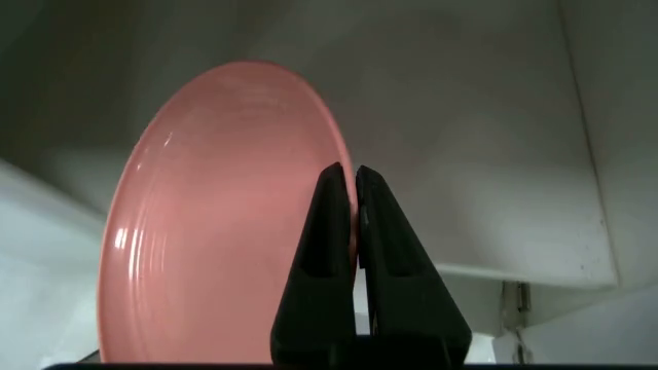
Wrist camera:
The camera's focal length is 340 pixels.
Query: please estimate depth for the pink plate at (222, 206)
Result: ~0.171m
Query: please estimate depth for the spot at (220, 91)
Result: ~0.163m
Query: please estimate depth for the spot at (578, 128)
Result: ~0.238m
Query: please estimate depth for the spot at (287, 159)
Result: ~0.152m
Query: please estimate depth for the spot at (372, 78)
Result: ~0.303m
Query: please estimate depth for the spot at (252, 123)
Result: ~0.161m
